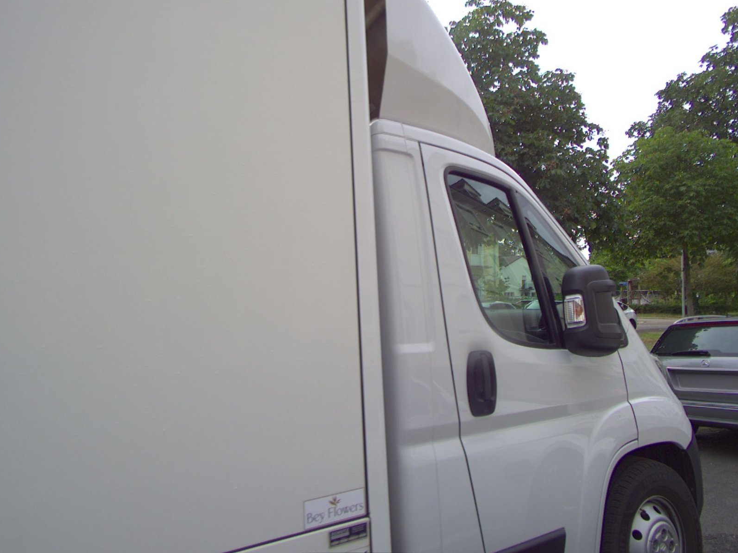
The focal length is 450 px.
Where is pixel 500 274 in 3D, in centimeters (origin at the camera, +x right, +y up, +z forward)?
(48, 1, 167)

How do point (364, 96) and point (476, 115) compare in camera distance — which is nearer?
point (364, 96)

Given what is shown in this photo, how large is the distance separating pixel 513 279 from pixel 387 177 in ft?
2.40

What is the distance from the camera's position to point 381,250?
1439mm

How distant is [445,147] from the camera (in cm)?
180

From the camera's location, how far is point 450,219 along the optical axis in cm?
168

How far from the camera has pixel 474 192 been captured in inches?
69.8

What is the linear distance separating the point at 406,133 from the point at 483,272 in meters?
0.55

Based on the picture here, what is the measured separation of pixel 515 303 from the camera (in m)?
2.09

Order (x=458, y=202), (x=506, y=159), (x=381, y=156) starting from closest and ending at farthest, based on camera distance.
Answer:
1. (x=381, y=156)
2. (x=458, y=202)
3. (x=506, y=159)

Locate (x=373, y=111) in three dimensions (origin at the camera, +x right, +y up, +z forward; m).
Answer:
(0.02, 0.57, 1.65)

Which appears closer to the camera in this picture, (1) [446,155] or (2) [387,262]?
(2) [387,262]

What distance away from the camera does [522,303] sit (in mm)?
1917

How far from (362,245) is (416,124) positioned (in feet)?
1.97

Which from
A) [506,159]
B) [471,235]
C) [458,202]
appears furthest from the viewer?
[506,159]

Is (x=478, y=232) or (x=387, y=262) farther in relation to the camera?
(x=478, y=232)

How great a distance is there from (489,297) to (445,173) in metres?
0.46

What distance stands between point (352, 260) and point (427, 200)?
61 centimetres

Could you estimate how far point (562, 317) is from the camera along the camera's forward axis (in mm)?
1887

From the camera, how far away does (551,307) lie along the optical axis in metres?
1.81

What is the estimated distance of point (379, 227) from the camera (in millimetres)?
1454

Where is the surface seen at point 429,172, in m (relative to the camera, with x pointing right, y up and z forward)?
(0.21, 0.34, 1.57)

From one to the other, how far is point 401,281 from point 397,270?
0.21m
